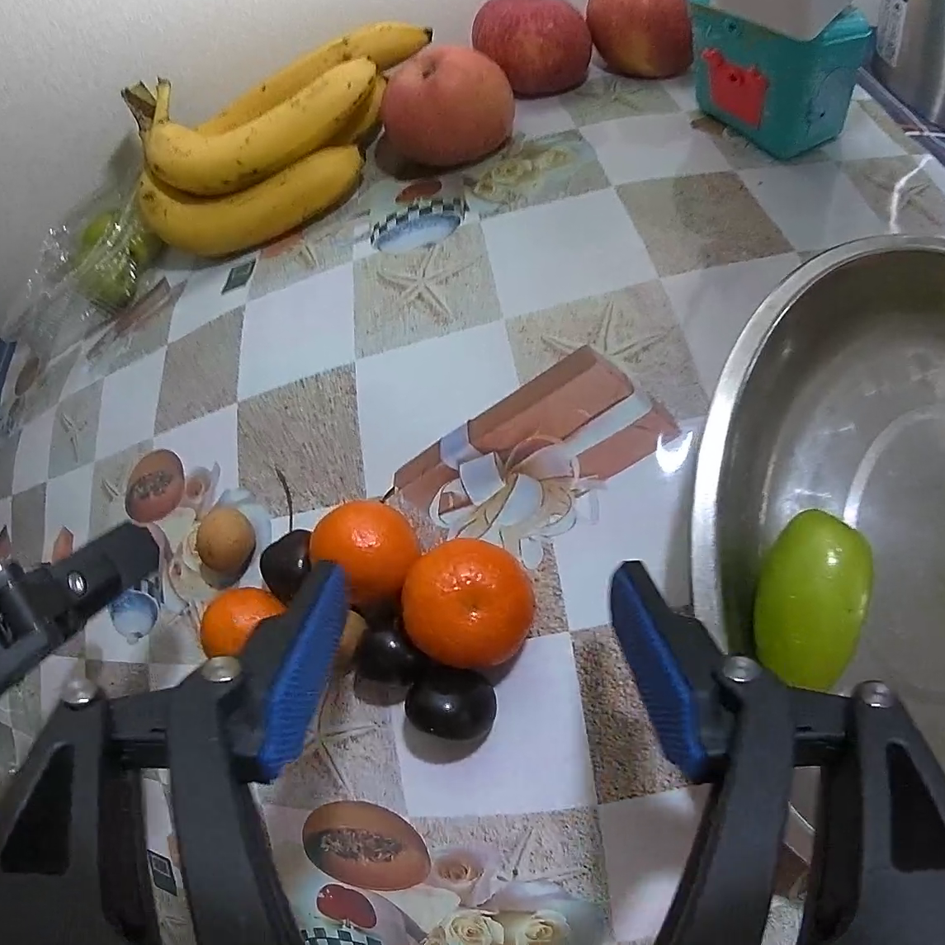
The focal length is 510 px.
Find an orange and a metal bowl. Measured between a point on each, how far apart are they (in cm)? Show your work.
Orange: pixel (470, 607), depth ≈ 13.6 cm
Metal bowl: pixel (905, 391), depth ≈ 14.5 cm
Gap across the image ≈ 18.3 cm
Depth gap = 14.5 - 13.6 = 0.9 cm
Distance = sqrt(gap across the image^2 + depth gap^2) = sqrt(18.3^2 + 0.9^2) = 18.3 cm
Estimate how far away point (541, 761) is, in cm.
14.1
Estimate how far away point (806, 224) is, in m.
0.182
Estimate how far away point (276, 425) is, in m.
0.218
